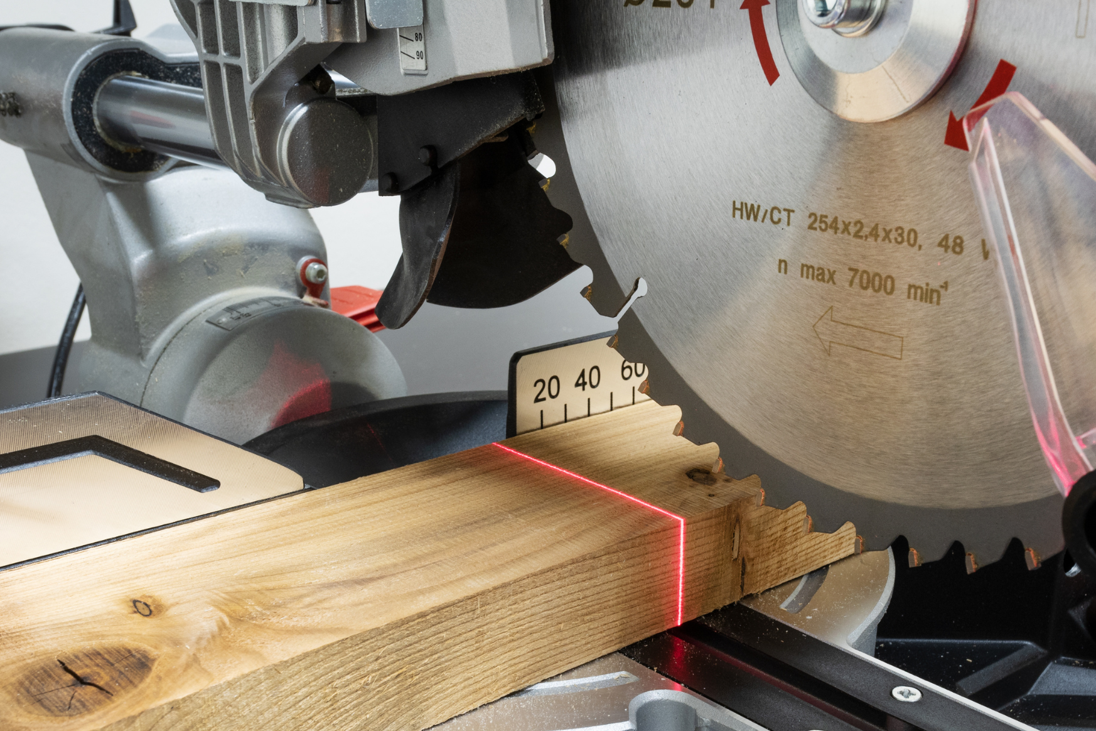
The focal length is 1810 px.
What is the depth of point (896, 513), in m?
0.39
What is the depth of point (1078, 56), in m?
0.33
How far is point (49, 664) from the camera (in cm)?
36.4
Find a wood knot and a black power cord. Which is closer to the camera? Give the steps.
Wood knot: pixel (85, 678), depth ≈ 35.9 cm
Black power cord: pixel (65, 343), depth ≈ 74.7 cm
Comparison: 35.9 < 74.7
Answer: wood knot
